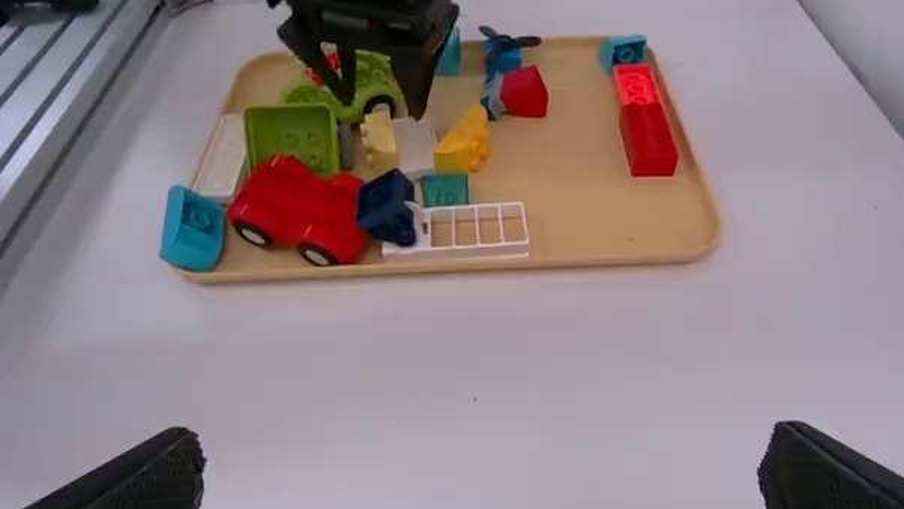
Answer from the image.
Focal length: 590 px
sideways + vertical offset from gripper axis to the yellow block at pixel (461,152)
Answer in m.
0.017 to the left / 0.055 down

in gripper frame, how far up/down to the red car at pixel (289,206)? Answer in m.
0.073 down

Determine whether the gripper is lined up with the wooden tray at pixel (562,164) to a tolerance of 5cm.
Nope.

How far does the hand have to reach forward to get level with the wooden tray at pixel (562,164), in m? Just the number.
0.366

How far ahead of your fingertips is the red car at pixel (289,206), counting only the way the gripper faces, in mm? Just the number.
285

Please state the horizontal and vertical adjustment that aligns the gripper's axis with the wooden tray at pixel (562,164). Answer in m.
0.059 to the right / 0.072 down

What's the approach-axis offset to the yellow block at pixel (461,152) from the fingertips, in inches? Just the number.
13.5

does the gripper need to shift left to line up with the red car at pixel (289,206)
Yep.

